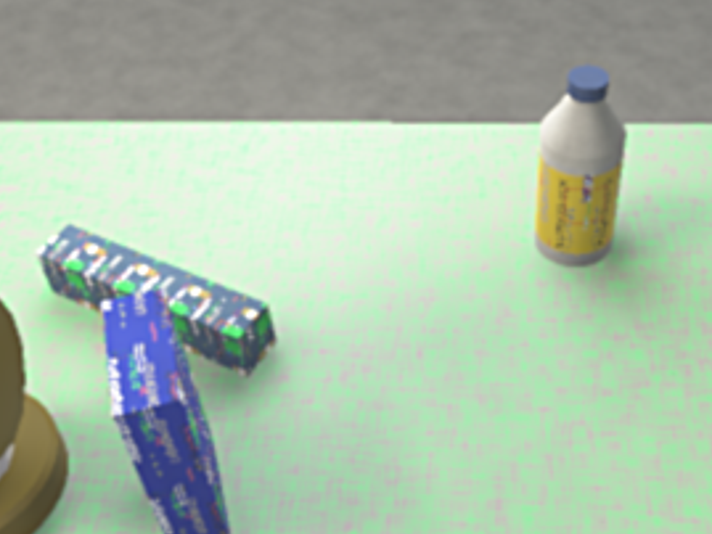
What depth would a depth sensor at the camera report for the bottle at pixel x=578, y=173? Answer in centimetres. Answer in JSON. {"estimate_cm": 76.3}
Who's farther from the camera here, the point at x=17, y=419 or the point at x=170, y=395? Answer in JSON. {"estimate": "point at x=17, y=419"}
Please report the distance between the lens and the point at x=533, y=403. Answer in centimetres. Answer in JSON. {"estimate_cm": 74.0}
Give the range difference of the point at x=59, y=371 relative to the point at x=191, y=527. Answer in centimetres. Answer in JSON. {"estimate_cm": 15.2}
